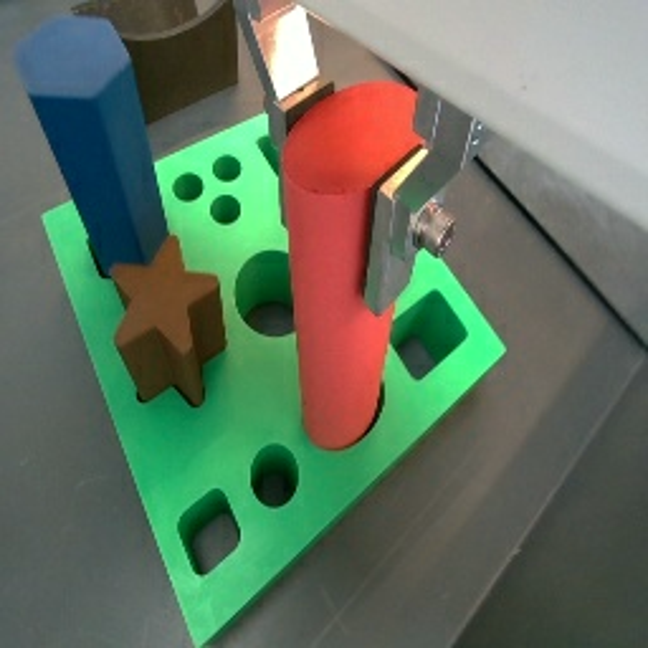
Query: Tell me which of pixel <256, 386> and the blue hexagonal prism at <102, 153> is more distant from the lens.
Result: pixel <256, 386>
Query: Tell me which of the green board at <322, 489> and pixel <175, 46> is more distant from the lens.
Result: pixel <175, 46>
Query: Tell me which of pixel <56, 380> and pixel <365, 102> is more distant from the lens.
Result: pixel <56, 380>
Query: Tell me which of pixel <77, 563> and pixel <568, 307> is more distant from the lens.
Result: pixel <568, 307>
